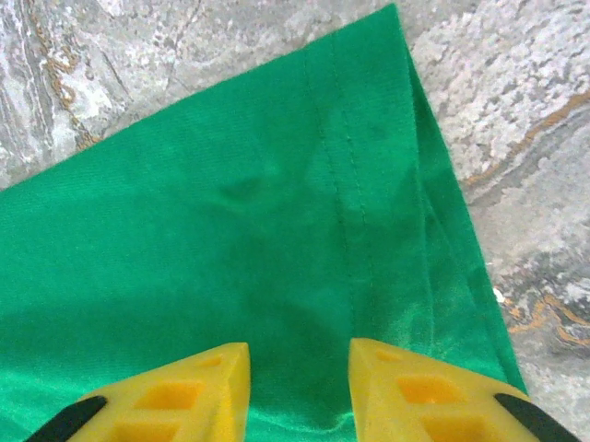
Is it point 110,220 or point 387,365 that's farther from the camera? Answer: point 110,220
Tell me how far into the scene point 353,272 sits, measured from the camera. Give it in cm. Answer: 9.5
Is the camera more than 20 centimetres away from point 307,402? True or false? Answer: false
